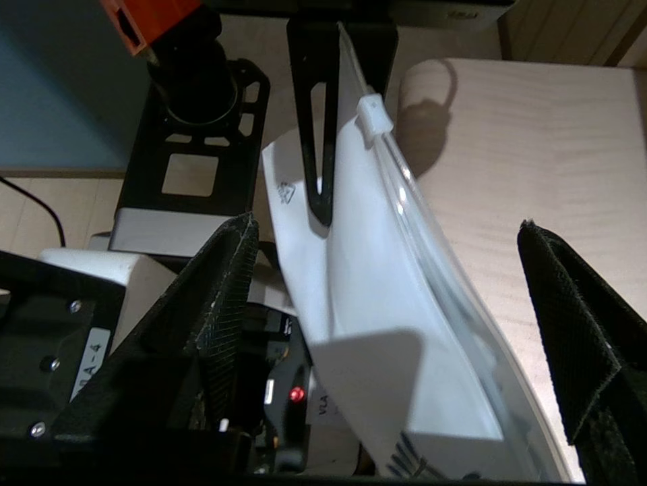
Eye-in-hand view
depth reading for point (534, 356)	30 cm.
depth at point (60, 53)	88 cm.
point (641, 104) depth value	36 cm.
